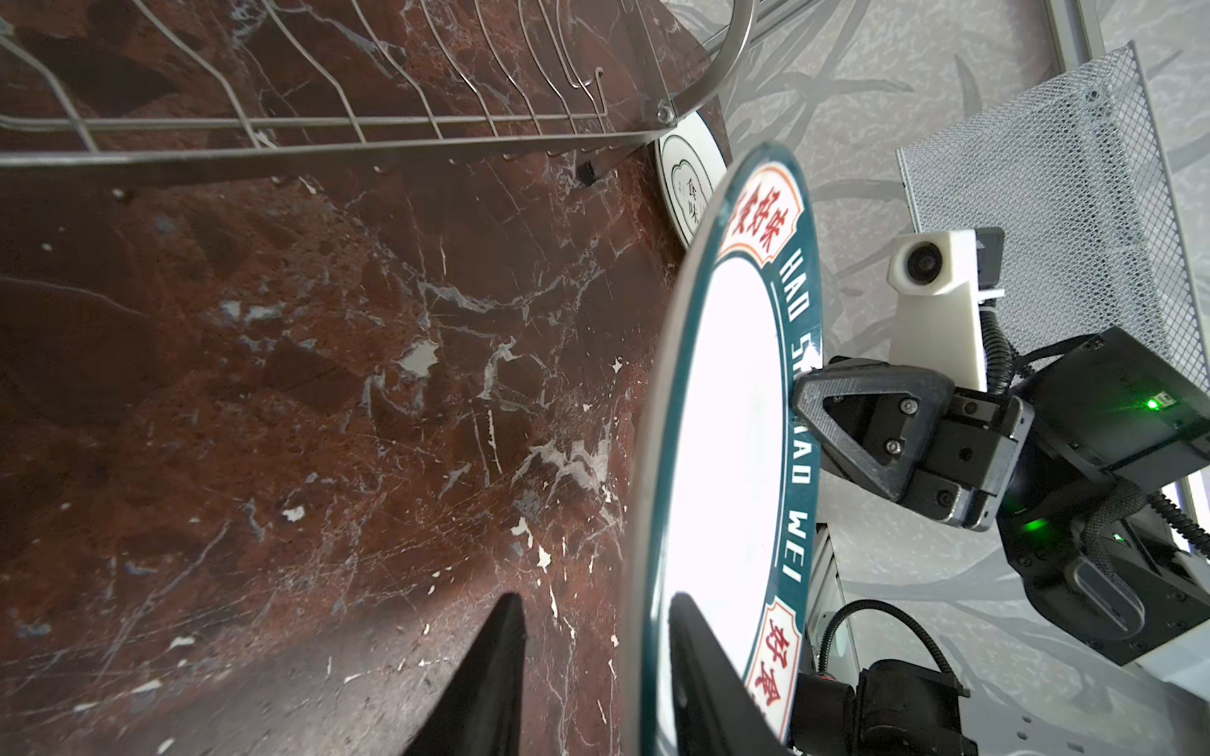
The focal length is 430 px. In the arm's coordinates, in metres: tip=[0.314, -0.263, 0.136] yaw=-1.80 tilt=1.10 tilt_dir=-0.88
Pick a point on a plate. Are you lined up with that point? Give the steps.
Plate: at (725, 484)
Spot straight below the gripper: (357, 582)
Gap right in the image ≈ 0.074 m
Gap up in the image ≈ 0.033 m
Image right, in the arm's axes = (cos(yaw), sin(yaw)) = (cos(-1.80), sin(-1.80)) = (-0.227, -0.974)
Image up, in the arm's axes = (-sin(yaw), cos(yaw)) = (0.974, -0.227)
Move = gap right · image right + gap up · image up = 0.074 · (-0.227, -0.974) + 0.033 · (0.974, -0.227) = (0.015, -0.080) m
Target = tip + move = (0.314, -0.263) + (0.015, -0.080) = (0.329, -0.343) m
Length of the move = √(0.015² + (-0.080)²) = 0.081 m
Lined up (within 0.02 m)? 0.081 ≥ 0.02, so no
